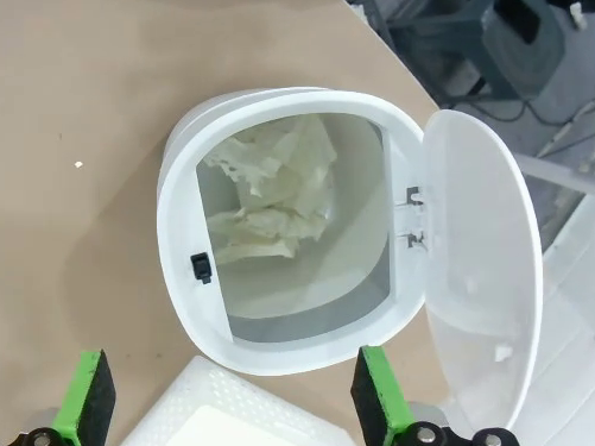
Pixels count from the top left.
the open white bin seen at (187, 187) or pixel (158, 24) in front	The open white bin seen at (187, 187)
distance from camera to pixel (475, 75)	127 cm
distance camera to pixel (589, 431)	103 cm
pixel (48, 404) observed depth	32 cm
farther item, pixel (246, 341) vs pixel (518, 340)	Pixel (246, 341)
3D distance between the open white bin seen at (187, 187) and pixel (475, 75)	134 cm
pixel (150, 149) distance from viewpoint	28 cm
